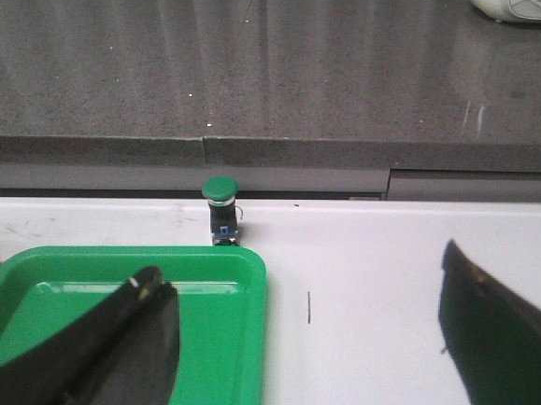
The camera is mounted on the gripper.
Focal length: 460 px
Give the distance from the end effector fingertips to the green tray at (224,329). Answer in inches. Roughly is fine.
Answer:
14 inches.
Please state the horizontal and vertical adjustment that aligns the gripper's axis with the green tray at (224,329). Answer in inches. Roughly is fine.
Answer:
3 inches to the left, then 9 inches down.
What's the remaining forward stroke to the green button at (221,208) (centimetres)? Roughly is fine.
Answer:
35 centimetres.
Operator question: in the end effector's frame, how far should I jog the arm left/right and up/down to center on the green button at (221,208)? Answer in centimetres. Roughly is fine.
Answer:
8 centimetres to the left, then 14 centimetres down.
